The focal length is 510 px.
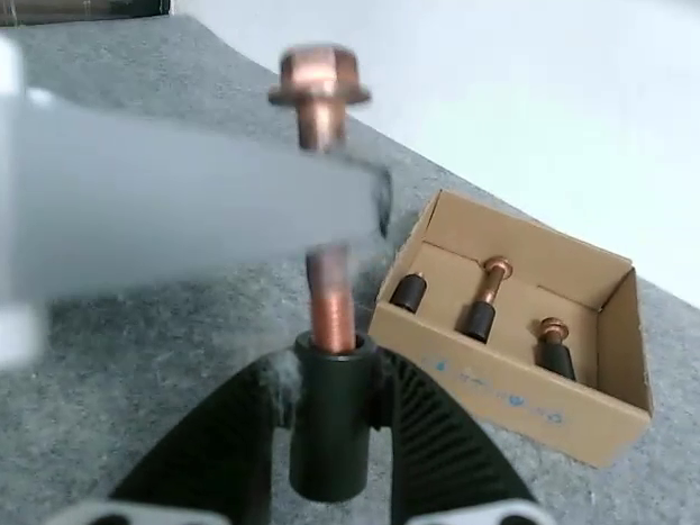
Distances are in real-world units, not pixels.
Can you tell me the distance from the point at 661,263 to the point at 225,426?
457 millimetres

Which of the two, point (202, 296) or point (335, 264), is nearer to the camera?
point (335, 264)

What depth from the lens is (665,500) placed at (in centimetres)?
27.8

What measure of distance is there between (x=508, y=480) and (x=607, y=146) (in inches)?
16.55

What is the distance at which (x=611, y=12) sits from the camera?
1.284ft

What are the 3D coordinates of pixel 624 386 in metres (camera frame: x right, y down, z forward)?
(0.161, 0.073, 0.296)

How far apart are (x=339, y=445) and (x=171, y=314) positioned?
219mm

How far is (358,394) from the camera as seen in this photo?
0.117 meters

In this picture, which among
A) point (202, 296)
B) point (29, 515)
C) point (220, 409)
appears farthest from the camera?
point (202, 296)

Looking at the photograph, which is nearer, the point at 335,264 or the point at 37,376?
the point at 335,264

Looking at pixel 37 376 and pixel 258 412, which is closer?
pixel 258 412

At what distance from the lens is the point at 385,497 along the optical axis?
0.246m

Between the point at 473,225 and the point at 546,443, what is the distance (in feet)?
0.561

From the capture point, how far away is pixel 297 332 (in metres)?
0.319

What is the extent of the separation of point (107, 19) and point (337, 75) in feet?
2.257

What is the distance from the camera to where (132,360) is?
27.8 centimetres

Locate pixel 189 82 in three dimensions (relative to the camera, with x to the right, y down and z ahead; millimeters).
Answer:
(-174, -195, 557)

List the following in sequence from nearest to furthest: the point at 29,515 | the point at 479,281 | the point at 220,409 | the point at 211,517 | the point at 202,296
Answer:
1. the point at 211,517
2. the point at 220,409
3. the point at 29,515
4. the point at 202,296
5. the point at 479,281

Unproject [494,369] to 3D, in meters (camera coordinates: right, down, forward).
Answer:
(0.079, 0.058, 0.274)

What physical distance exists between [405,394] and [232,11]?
65.2cm

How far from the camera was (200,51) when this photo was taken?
0.632 m

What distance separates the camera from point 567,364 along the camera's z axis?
319 millimetres

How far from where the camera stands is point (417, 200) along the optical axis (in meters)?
0.474
